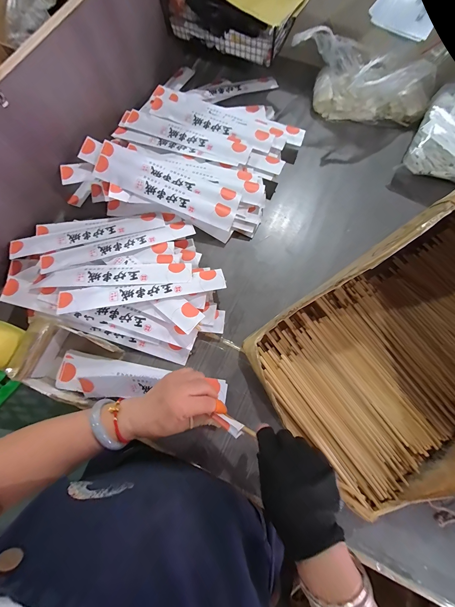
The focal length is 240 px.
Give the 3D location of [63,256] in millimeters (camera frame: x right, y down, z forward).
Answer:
(-298, -85, 436)

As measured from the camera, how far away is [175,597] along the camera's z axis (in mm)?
178

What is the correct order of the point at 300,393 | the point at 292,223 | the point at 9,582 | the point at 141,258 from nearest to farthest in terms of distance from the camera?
1. the point at 9,582
2. the point at 300,393
3. the point at 141,258
4. the point at 292,223

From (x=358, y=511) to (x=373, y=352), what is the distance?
0.223 metres

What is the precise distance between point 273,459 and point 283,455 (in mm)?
13

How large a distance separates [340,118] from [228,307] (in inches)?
21.38

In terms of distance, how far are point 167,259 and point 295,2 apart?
54.8cm

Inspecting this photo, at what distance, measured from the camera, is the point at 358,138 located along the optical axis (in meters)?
0.578

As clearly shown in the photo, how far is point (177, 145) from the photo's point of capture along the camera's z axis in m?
0.503

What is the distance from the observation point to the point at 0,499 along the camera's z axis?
252 mm

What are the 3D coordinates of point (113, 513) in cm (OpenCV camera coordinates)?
(-10.3, 19.1, 21.8)

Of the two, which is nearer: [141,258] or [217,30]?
[141,258]

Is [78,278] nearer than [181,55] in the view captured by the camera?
Yes

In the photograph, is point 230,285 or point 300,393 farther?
point 230,285

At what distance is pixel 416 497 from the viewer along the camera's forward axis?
0.340m

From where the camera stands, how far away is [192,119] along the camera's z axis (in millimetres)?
521

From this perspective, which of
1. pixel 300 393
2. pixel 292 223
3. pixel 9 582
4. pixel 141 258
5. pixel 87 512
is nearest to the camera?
pixel 9 582

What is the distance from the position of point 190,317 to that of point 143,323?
8.7 centimetres

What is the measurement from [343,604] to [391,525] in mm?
222

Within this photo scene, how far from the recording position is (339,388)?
38.4 cm

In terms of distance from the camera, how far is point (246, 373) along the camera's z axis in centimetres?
43.3

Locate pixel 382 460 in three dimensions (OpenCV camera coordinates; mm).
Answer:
(231, 234, 358)

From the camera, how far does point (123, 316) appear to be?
1.383ft
